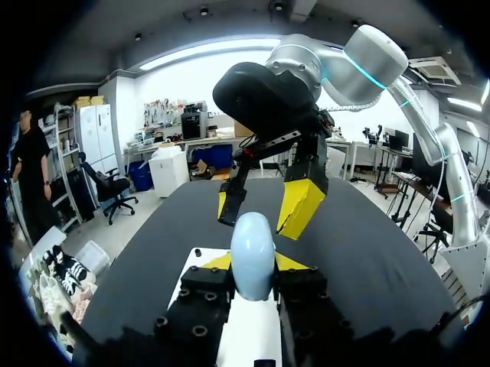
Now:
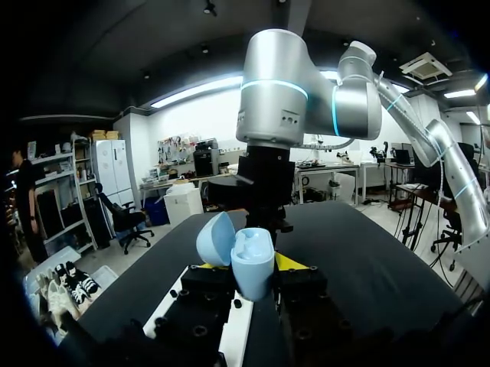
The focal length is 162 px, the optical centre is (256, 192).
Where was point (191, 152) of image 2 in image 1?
[178, 114]
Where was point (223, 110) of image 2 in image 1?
[216, 73]
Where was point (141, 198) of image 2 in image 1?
[125, 163]
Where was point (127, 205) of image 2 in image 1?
[111, 172]
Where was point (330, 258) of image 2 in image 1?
[344, 241]
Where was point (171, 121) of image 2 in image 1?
[159, 82]
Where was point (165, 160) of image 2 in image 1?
[151, 123]
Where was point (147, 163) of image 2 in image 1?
[132, 126]
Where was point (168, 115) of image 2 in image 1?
[156, 76]
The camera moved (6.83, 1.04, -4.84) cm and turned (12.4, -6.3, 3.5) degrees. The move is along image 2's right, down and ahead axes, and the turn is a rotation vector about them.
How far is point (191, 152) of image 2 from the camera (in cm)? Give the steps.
In image 1: (178, 114)
Lens distortion: too large to triangulate
Estimated depth: about 312.9 cm
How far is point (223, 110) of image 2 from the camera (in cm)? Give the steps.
In image 1: (216, 73)
Lens distortion: too large to triangulate
Estimated depth: about 292.8 cm
